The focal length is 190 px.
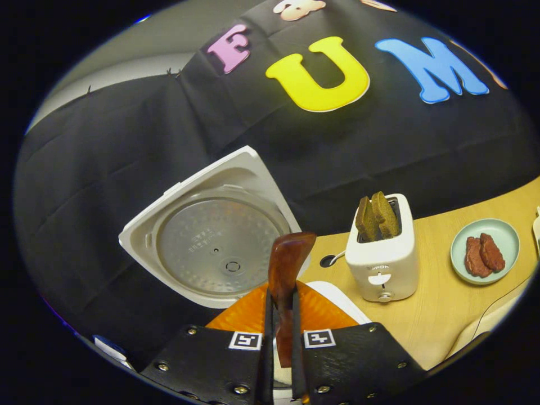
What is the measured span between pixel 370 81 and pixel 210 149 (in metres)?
0.720

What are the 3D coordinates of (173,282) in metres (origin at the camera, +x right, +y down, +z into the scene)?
(-0.157, 0.143, 0.234)

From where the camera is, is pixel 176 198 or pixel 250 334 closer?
pixel 250 334

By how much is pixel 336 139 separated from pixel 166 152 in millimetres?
881

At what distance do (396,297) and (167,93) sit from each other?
1357 millimetres

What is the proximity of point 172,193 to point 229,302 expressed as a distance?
21.1cm

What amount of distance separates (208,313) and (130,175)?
1.026 meters

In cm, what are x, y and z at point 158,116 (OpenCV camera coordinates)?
(-64.4, -56.2, 77.8)

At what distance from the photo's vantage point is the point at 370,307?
0.917 feet

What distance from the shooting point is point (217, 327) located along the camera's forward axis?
0.070 m

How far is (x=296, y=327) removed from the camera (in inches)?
2.79

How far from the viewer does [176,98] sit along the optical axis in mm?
733

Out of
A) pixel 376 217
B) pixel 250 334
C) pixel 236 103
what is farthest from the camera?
pixel 236 103

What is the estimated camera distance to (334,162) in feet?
1.826

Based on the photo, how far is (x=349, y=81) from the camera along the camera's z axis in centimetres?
39.4

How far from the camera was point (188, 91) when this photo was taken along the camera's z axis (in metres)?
0.686

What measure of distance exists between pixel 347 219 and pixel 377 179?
0.678ft

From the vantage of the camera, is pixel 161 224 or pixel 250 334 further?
pixel 161 224

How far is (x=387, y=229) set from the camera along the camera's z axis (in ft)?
0.806

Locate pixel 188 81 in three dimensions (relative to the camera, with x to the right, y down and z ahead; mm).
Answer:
(-437, -713, 664)

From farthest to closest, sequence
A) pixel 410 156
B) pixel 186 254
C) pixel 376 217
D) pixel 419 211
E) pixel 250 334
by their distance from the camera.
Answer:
pixel 419 211
pixel 410 156
pixel 376 217
pixel 186 254
pixel 250 334

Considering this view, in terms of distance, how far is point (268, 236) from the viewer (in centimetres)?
23.1

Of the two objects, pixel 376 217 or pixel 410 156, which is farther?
pixel 410 156
